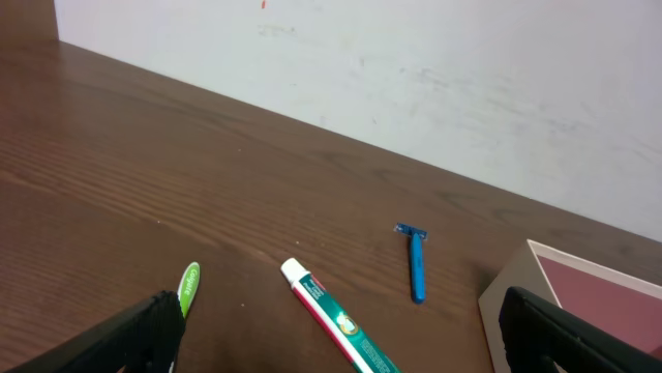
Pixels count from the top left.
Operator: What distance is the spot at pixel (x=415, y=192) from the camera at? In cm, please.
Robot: ~52.0 centimetres
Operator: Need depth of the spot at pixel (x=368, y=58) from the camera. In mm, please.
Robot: ~547 millimetres
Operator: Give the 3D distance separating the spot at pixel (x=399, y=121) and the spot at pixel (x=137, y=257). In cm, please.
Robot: ~45.5 centimetres
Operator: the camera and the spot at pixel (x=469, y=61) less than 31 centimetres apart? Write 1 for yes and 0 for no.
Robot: 0
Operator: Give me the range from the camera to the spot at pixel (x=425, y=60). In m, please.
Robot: ~0.536 metres
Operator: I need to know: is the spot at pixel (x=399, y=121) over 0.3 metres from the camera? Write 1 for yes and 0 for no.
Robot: 1
